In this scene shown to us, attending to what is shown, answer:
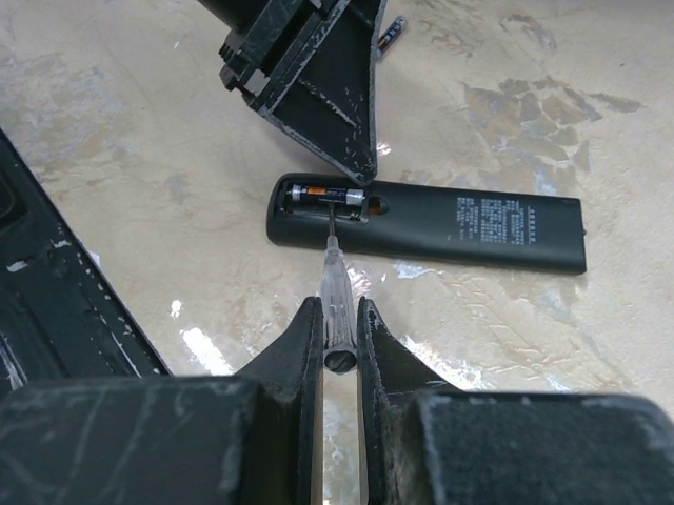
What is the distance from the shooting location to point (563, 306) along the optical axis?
0.750 ft

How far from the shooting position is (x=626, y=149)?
263 mm

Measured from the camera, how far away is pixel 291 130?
203 millimetres

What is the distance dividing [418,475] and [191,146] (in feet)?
0.945

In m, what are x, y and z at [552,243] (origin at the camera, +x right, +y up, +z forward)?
(0.114, 0.008, 0.226)

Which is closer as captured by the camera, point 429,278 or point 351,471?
point 351,471

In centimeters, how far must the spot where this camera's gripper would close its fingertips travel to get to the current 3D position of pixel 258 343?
10.1

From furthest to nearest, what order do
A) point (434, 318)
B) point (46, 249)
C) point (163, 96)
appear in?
1. point (163, 96)
2. point (46, 249)
3. point (434, 318)

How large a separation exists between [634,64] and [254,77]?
27.5cm

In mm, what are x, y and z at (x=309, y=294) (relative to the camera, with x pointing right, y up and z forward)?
(-21, -20, 242)

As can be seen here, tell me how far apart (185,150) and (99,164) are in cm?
6.2

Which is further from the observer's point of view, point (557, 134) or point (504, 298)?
point (557, 134)

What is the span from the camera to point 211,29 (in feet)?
1.089

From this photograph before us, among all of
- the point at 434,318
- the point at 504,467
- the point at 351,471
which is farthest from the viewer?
the point at 434,318

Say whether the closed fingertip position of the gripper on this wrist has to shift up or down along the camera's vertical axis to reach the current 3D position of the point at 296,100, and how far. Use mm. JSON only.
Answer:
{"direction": "up", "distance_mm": 95}

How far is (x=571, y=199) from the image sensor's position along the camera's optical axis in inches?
9.43

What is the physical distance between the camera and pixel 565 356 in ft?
0.718

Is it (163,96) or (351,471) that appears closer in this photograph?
(351,471)

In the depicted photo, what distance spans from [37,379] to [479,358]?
245 mm

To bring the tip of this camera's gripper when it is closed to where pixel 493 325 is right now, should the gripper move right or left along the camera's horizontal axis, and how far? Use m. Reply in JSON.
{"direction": "right", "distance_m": 0.083}

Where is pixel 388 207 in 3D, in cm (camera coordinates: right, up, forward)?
(2.5, 2.9, 24.0)

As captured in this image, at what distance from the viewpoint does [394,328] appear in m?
0.231

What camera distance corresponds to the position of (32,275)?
0.255m

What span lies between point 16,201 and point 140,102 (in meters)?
0.109

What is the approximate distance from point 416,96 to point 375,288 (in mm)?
145

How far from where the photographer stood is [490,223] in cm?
23.3

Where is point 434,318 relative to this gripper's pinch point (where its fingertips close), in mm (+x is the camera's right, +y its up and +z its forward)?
(51, -15, 82)
